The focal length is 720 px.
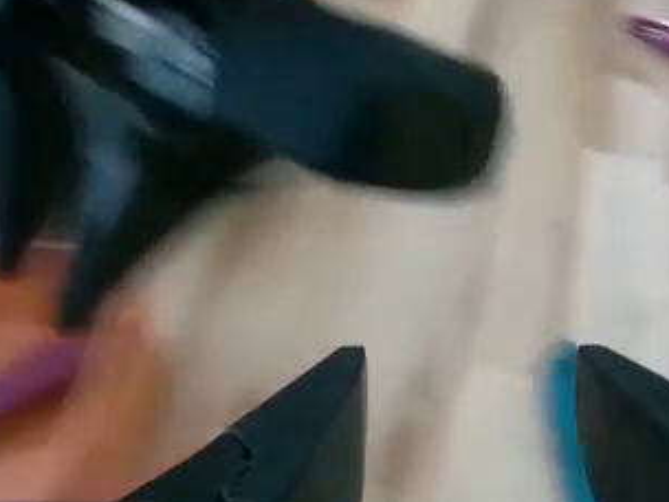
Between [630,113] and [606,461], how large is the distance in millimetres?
371

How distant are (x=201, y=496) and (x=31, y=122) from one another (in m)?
0.160

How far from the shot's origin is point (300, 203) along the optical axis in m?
0.383

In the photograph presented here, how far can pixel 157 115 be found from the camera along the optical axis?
16.1 cm

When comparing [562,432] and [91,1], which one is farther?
[562,432]

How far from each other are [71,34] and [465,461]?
8.08 inches

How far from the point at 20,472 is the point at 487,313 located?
0.205 metres

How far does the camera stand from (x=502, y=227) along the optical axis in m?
0.360

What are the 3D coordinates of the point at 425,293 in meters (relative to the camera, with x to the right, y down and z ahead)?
(0.044, 0.020, 0.337)

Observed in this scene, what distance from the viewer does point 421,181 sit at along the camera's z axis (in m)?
0.135

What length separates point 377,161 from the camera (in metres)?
0.120

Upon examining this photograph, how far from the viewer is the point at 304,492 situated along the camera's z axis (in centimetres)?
7.0

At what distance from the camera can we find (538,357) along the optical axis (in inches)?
12.15

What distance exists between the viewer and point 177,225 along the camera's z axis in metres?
0.189

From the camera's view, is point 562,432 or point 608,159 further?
point 608,159

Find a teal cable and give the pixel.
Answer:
[579,474]

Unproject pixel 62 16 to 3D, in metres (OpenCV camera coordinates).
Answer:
(-0.068, -0.059, 0.187)

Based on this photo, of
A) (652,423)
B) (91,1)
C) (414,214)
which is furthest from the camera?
(414,214)
